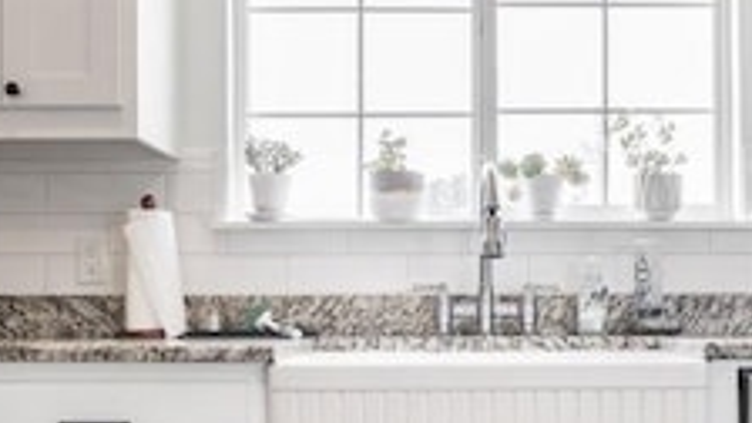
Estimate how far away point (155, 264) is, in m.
2.490
